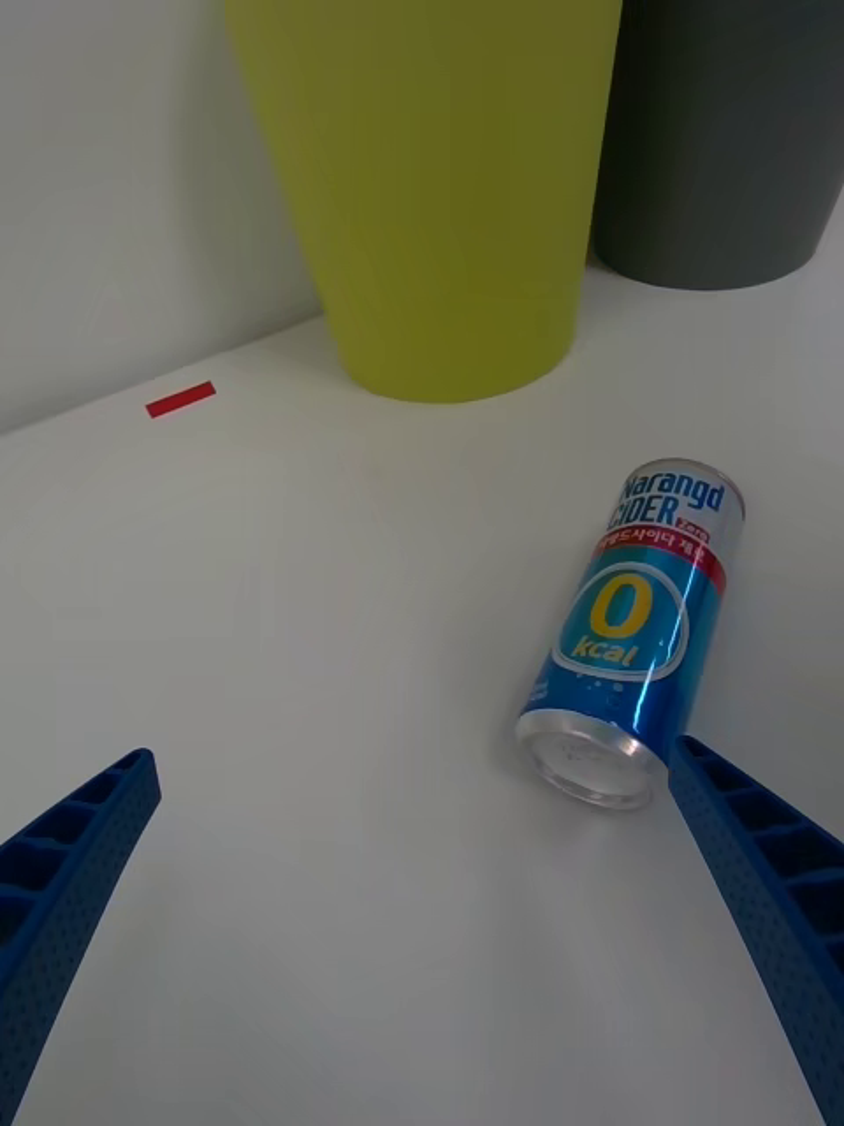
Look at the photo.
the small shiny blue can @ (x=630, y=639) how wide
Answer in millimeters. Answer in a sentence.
For the small shiny blue can @ (x=630, y=639), the width is 48mm.
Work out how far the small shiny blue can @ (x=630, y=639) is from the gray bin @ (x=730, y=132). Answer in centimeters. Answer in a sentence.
A string stretched from the small shiny blue can @ (x=630, y=639) to the gray bin @ (x=730, y=132) would measure 35cm.
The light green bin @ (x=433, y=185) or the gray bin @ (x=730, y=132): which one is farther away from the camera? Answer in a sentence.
Comparing the gray bin @ (x=730, y=132) and the light green bin @ (x=433, y=185), the more distant object is the gray bin.
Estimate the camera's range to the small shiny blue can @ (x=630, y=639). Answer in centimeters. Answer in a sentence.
The distance from the camera to the small shiny blue can @ (x=630, y=639) is 23cm.
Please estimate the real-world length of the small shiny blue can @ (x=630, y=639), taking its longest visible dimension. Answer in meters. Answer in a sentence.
Along its longest axis, the small shiny blue can @ (x=630, y=639) measures 0.14m.
